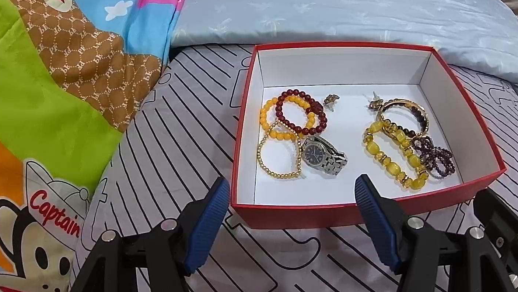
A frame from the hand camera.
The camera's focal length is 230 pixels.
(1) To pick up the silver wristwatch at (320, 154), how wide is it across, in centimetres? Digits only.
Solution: 2.8
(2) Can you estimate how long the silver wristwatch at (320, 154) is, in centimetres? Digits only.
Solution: 4.4
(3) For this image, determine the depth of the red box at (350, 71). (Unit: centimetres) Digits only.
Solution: 27.1
